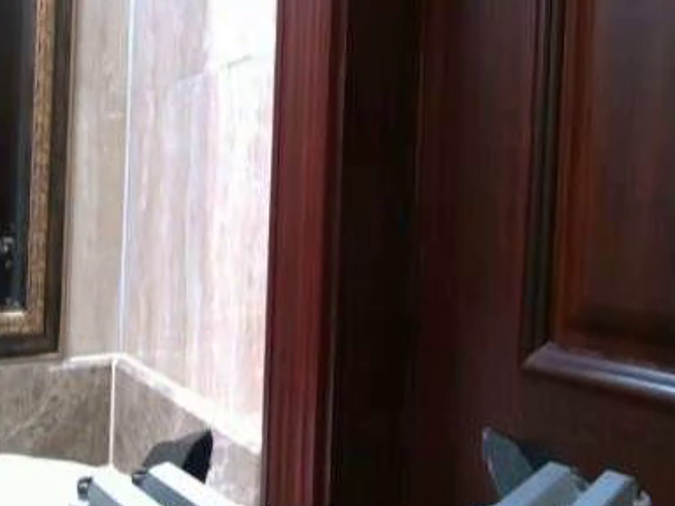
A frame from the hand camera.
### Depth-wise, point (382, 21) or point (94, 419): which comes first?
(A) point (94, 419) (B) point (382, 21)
B

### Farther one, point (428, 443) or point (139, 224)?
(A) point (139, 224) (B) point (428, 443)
A

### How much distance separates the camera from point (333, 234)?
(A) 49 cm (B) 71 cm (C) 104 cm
A

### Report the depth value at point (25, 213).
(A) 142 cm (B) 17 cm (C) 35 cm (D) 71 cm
D

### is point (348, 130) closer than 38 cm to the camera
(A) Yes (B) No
B

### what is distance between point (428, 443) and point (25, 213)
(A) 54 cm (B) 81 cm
A

